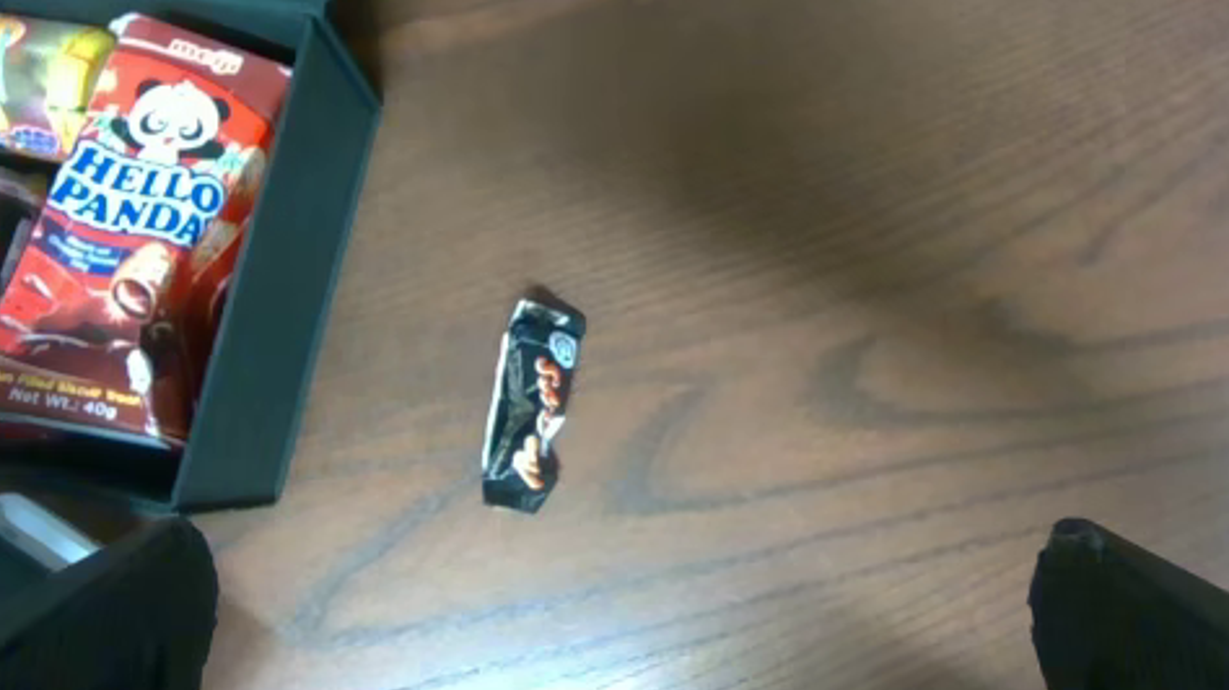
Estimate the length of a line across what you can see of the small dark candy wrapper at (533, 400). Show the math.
Physical size ≈ 3.2 cm
Endpoints: (493, 392), (567, 407)
Size in the image = √((567 − 493)² + (407 − 392)²) = 76 px
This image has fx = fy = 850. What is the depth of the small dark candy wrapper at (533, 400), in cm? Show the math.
Distance = focal length × physical size ÷ size in the image = 850 × 3.2 ÷ 76 = 35.8 cm
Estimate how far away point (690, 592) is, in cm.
33.9
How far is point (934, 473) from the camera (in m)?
0.349
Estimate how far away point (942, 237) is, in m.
0.371
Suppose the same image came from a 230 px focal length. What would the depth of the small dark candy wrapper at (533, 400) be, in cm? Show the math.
Distance = focal length × physical size ÷ size in the image = 230 × 3.2 ÷ 76 = 9.7 cm
